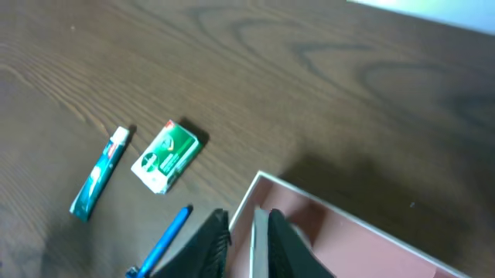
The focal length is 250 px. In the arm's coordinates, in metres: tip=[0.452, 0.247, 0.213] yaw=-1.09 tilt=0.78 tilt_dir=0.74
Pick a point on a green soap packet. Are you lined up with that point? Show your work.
Green soap packet: at (174, 147)
Spot straight below the gripper: (291, 224)
Offset right in the picture ≈ -0.145 m
Offset up in the picture ≈ 0.096 m
Picture right, in the arm's axes = (cos(yaw), sin(yaw)) = (cos(-1.09), sin(-1.09)) = (0.462, -0.887)
Picture up, in the arm's axes = (-sin(yaw), cos(yaw)) = (0.887, 0.462)
Move = offset right × picture right + offset up × picture up = -0.145 × (0.462, -0.887) + 0.096 × (0.887, 0.462) = (0.018, 0.173) m
Target = tip + move = (0.452, 0.247) + (0.018, 0.173) = (0.470, 0.420) m
Length of the move = √(0.018² + 0.173²) = 0.174 m
Lined up (within 0.02 m)? 0.174 ≥ 0.02, so no
